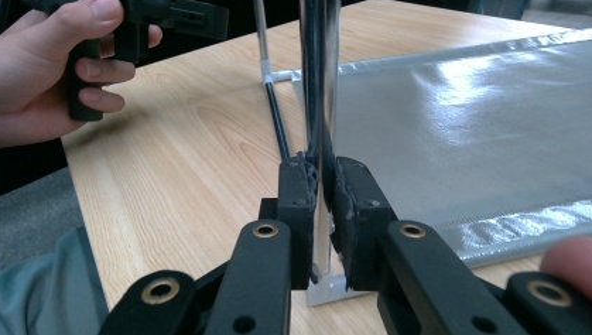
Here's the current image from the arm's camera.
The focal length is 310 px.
Q1. Tell me the distance from the viewpoint to the surface at (274, 99). In centimetres, please.
A1. 31.5 centimeters

Q2. Please give distance of the surface at (339, 184) from the surface at (30, 192). In centimetres, please.
A2. 158.7 centimeters

Q3. What depth would a depth sensor at the camera report for the surface at (48, 207) in centimetres?
A3. 116.1 centimeters

Q4. In the actual world, the surface at (232, 263) is how far from the surface at (13, 311) in centimetres?
A4. 30.7 centimeters

